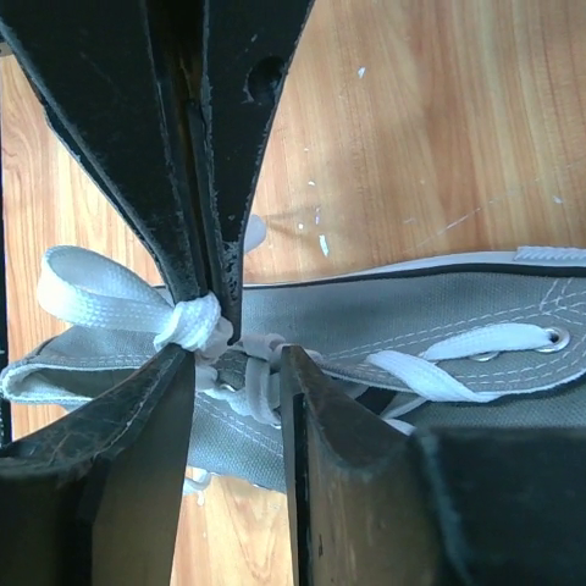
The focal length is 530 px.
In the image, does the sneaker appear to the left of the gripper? Nope.
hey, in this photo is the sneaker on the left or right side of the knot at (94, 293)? Right.
